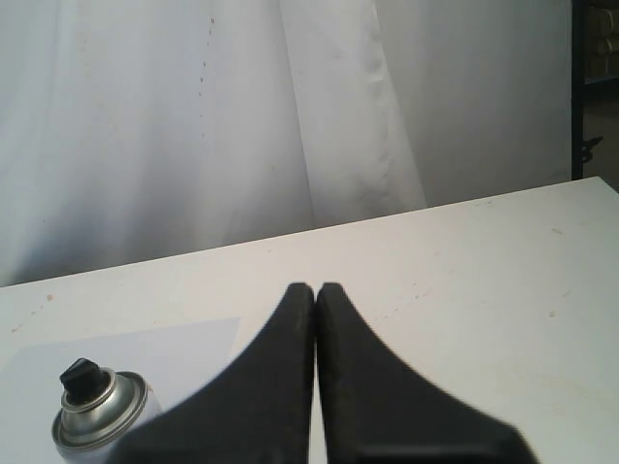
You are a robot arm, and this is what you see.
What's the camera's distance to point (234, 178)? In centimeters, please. 76.8 centimeters
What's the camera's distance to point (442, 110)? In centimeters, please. 72.6 centimeters
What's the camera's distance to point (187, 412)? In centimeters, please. 6.4 centimeters
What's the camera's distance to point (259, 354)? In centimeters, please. 8.3 centimeters
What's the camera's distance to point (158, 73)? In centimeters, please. 71.5 centimeters
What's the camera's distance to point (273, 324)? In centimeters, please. 9.5 centimeters
